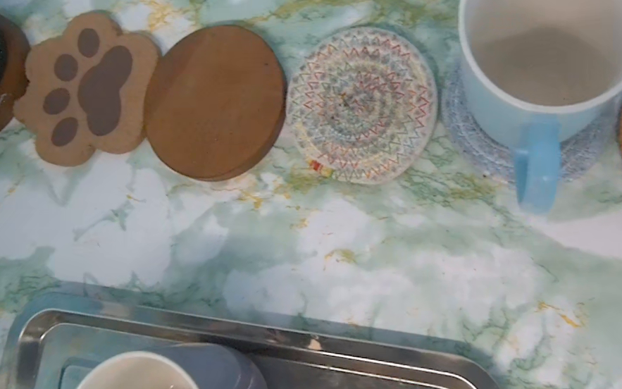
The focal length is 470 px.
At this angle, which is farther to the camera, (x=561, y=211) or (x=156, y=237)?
(x=156, y=237)

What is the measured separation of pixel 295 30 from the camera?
0.358m

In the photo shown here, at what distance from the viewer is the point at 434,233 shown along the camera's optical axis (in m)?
0.301

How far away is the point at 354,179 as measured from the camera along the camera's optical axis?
12.49 inches

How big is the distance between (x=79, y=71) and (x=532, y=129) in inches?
13.74

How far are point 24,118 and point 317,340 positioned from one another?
0.294m

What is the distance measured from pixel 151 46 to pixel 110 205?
0.120 meters

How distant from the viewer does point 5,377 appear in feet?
1.181

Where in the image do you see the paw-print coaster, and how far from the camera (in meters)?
(89, 96), 0.391 meters

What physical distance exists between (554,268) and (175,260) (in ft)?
0.837

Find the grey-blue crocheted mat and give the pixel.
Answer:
(468, 125)

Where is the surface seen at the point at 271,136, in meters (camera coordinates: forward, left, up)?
(0.338, 0.025, 0.039)

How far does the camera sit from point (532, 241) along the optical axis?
284 millimetres

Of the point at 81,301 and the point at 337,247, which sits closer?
the point at 337,247

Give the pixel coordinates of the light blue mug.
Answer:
(558,22)

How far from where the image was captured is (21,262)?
0.384 meters

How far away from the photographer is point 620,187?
0.276 metres

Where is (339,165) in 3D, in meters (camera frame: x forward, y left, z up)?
(0.322, -0.022, 0.019)

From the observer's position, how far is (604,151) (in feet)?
0.925

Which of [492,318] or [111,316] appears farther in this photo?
[111,316]
